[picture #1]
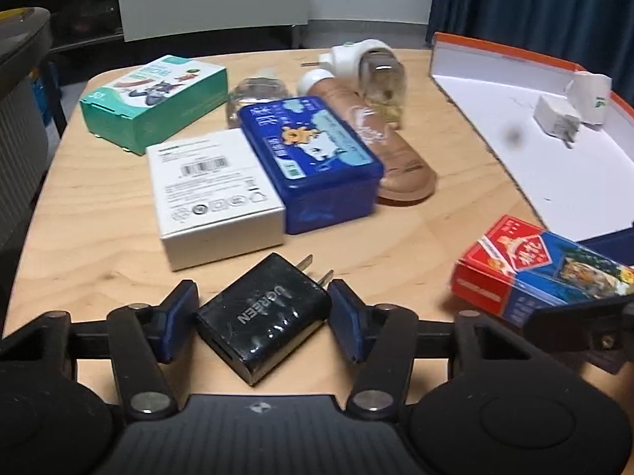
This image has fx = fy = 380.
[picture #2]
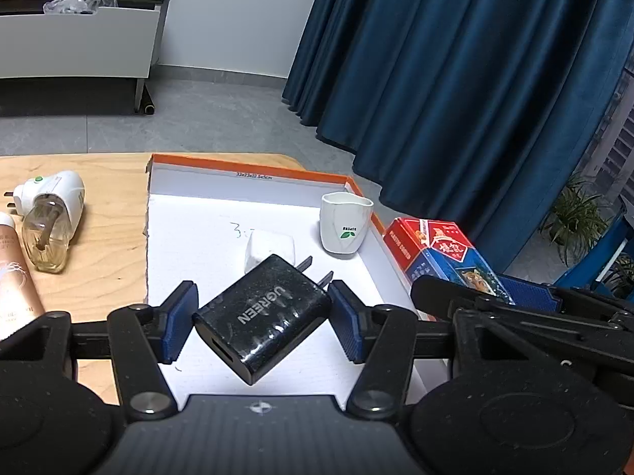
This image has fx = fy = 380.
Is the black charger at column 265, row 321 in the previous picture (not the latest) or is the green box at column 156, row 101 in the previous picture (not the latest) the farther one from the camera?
The green box.
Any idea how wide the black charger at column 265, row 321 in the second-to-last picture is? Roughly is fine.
0.05 meters.
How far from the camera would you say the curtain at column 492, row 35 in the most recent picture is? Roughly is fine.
0.88 meters.
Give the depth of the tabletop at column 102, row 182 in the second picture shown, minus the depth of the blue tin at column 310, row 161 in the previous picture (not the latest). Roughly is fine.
0.19 meters.
